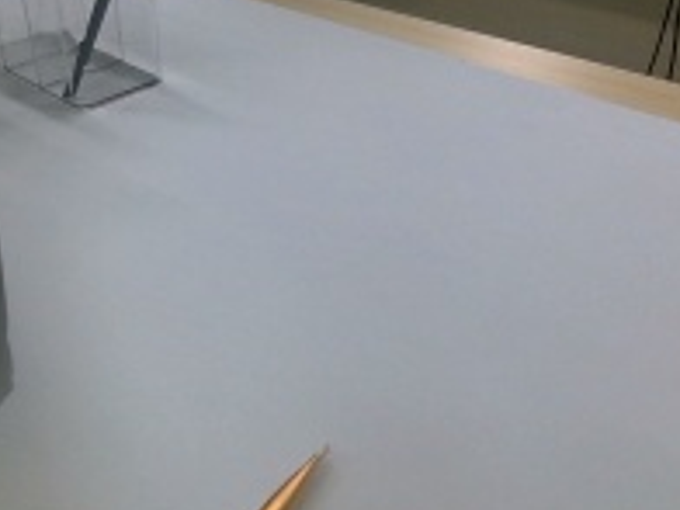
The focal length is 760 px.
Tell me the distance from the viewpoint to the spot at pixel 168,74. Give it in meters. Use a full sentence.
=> Looking through the camera, the spot at pixel 168,74 is about 0.454 meters away.
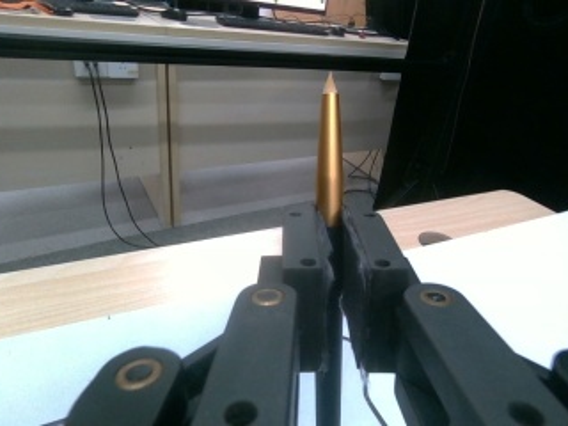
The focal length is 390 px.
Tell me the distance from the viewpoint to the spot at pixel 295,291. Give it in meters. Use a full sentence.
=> Looking through the camera, the spot at pixel 295,291 is about 0.072 meters away.
